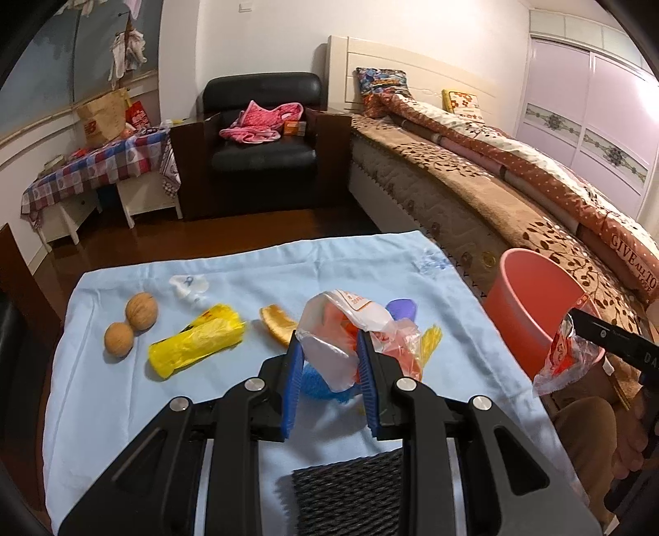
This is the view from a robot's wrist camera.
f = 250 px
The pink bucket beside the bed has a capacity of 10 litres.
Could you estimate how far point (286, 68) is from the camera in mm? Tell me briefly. Around 1330 mm.
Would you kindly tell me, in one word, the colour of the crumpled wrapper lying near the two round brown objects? Yellow
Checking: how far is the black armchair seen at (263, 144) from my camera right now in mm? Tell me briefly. 1151 mm, roughly.
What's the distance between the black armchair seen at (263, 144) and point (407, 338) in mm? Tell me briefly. Around 1287 mm.
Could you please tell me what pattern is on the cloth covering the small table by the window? Checked plaid
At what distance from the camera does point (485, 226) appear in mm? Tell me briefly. 517 mm, roughly.
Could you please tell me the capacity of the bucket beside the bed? The bucket has a capacity of 10 litres.
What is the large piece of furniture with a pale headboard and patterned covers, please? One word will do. Bed
